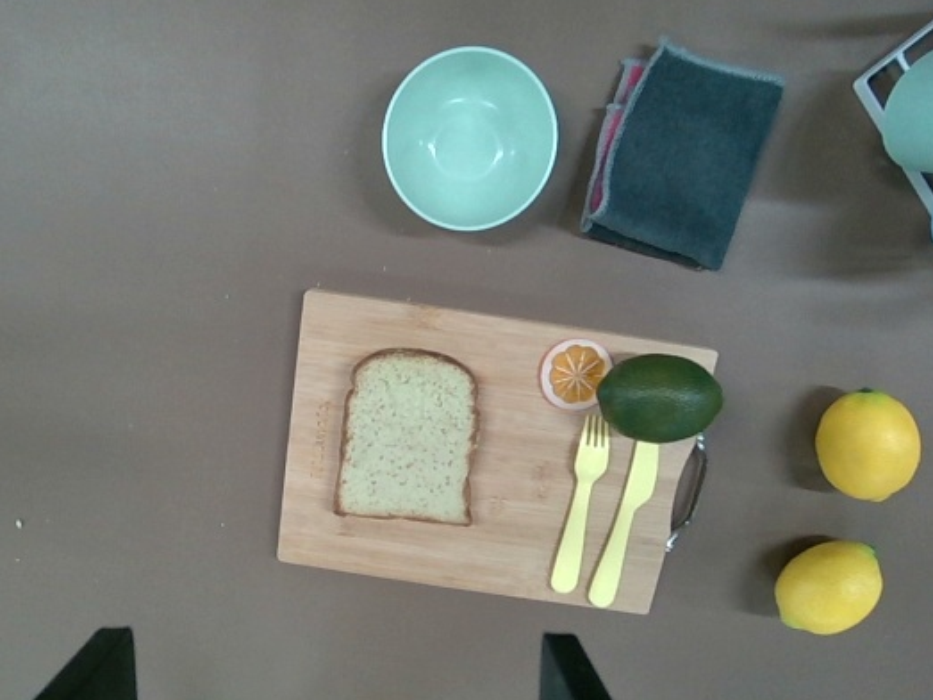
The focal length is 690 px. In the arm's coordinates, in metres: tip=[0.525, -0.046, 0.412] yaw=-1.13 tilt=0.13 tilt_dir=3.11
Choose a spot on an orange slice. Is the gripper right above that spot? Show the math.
Orange slice: pixel (573, 368)
Spot straight below the gripper: (400, 357)
Offset right in the image: about 0.136 m
Offset up in the image: about -0.008 m
Image right, in the arm's axes = (cos(yaw), sin(yaw)) = (cos(-1.13), sin(-1.13)) = (0.427, -0.904)
Image up, in the arm's axes = (-sin(yaw), cos(yaw)) = (0.904, 0.427)
Move = offset right * image right + offset up * image up = 0.136 * (0.427, -0.904) + (-0.008) * (0.904, 0.427) = (0.051, -0.126) m
Target = tip + move = (0.525, -0.046) + (0.051, -0.126) = (0.576, -0.172) m
Distance to move = sqrt(0.051^2 + (-0.126)^2) = 0.136 m
Lined up (within 0.02 m)? 0.136 >= 0.02, so no
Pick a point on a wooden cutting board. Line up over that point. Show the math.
Wooden cutting board: pixel (502, 554)
Spot straight below the gripper: (400, 357)
Offset right in the image: about 0.086 m
Offset up in the image: about -0.171 m
Image right, in the arm's axes = (cos(yaw), sin(yaw)) = (cos(-1.13), sin(-1.13)) = (0.427, -0.904)
Image up, in the arm's axes = (-sin(yaw), cos(yaw)) = (0.904, 0.427)
Move = offset right * image right + offset up * image up = 0.086 * (0.427, -0.904) + (-0.171) * (0.904, 0.427) = (-0.118, -0.151) m
Target = tip + move = (0.525, -0.046) + (-0.118, -0.151) = (0.407, -0.197) m
Distance to move = sqrt((-0.118)^2 + (-0.151)^2) = 0.192 m
Lined up before moving (within 0.02 m)? 0.192 >= 0.02, so no
